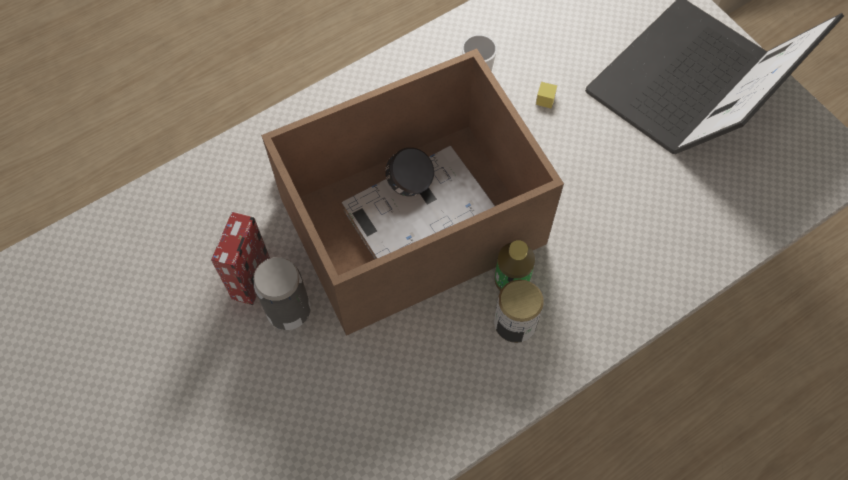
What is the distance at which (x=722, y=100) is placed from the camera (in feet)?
5.557

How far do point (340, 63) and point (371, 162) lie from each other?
102.0 centimetres

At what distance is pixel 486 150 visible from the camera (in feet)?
5.408

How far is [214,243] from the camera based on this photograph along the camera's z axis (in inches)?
62.44

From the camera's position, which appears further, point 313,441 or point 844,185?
point 844,185

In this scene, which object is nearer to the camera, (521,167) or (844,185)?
(521,167)

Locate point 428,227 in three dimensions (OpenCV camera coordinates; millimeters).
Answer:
(8, -22, 1563)

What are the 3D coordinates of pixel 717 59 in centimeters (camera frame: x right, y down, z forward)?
(59.0, -36.3, 174.9)

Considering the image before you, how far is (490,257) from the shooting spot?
59.39 inches

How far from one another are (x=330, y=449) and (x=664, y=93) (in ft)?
3.070

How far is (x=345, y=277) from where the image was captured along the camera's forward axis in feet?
4.314

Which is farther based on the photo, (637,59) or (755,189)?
(637,59)

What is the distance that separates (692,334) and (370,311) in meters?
1.067

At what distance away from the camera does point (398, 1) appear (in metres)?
2.677

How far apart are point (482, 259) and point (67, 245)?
29.77 inches

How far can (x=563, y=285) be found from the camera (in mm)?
1546

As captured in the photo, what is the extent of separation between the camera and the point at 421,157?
157.0 cm

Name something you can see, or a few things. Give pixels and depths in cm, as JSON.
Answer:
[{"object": "can", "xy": [518, 311], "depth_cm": 140.7}, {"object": "book", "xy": [420, 212], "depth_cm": 157.7}]
